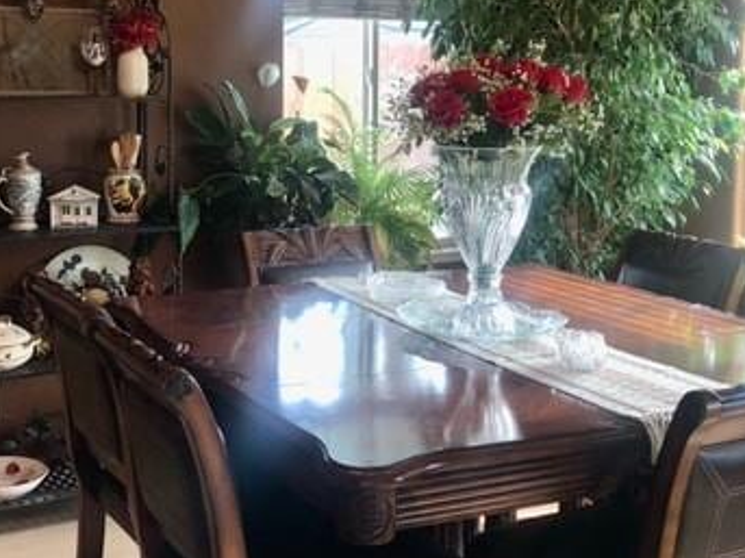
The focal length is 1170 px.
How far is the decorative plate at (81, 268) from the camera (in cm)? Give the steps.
Opposite edges: (41, 269), (130, 273)
Real size ~ 29.9 cm
Size in the image = sqrt((130 - 41)**2 + (273 - 269)**2) = 89 px
Distance from the camera = focal length * real size / size in the image = 1170 * 29.9 / 89 = 393.1 cm
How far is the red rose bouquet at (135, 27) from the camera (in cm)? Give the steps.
Opposite edges: (108, 30), (162, 30)
Real size ~ 17.4 cm
Size in the image = 162 - 108 = 54 px
Distance from the camera = focal length * real size / size in the image = 1170 * 17.4 / 54 = 377.0 cm
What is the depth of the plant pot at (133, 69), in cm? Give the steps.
Opposite edges: (133, 47), (133, 99)
Real size ~ 16.6 cm
Size in the image = 99 - 47 = 52 px
Distance from the camera = focal length * real size / size in the image = 1170 * 16.6 / 52 = 373.5 cm
